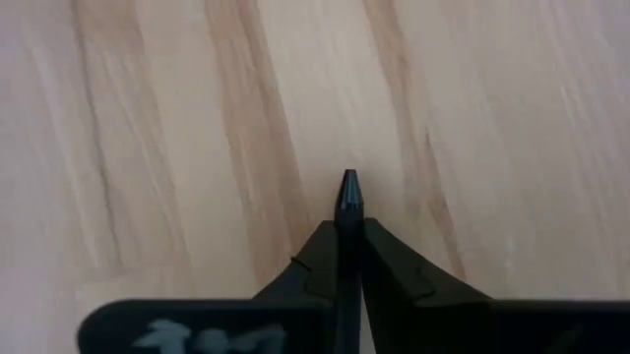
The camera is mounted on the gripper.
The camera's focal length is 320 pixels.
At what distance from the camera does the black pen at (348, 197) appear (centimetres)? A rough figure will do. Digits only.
10
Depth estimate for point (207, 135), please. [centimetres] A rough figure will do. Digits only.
11
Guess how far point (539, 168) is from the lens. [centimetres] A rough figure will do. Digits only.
10
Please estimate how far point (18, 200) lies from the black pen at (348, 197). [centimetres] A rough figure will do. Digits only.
12
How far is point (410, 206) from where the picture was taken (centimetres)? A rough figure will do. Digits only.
10
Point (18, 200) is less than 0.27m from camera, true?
yes
